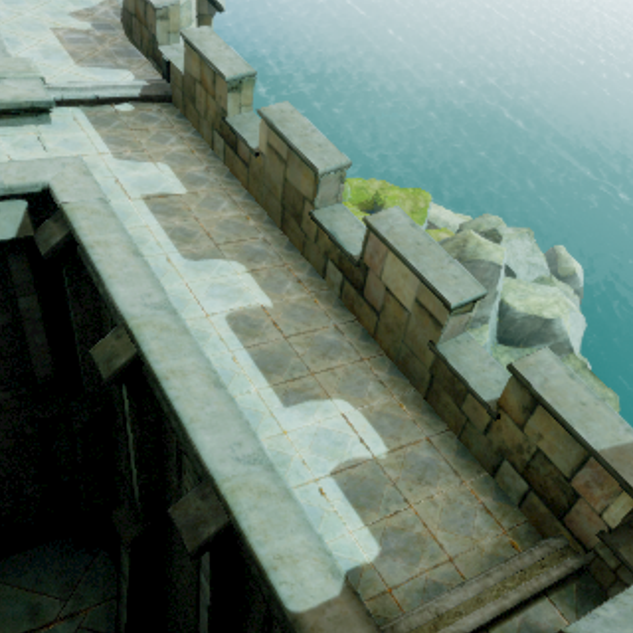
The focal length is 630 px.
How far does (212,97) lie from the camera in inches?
578

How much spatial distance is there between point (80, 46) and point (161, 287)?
33.3ft

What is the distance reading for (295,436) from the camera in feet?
29.5

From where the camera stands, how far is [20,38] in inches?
683

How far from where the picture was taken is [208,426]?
815cm

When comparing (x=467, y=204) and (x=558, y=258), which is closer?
(x=558, y=258)

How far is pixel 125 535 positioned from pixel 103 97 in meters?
9.98

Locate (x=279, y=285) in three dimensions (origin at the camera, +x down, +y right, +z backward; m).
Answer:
(-0.46, -0.63, -11.76)

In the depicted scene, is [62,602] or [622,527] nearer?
[622,527]

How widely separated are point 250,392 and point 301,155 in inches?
177

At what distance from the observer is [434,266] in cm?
955

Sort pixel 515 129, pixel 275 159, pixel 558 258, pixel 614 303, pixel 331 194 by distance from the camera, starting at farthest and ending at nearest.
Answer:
pixel 515 129
pixel 614 303
pixel 558 258
pixel 275 159
pixel 331 194

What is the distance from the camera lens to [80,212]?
1147 cm

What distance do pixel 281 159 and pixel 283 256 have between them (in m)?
1.74

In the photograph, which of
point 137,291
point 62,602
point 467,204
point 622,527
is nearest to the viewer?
point 622,527

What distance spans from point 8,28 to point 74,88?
3.54 metres

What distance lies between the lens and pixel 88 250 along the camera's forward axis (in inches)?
421

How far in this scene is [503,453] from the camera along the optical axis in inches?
338

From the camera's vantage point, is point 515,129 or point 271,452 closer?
point 271,452

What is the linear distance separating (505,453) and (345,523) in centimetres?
249

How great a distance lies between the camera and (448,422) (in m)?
9.56

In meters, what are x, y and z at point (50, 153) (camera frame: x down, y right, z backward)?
(-3.13, -5.35, -14.01)

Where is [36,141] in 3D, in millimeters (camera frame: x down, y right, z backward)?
(-3434, -5737, -14346)
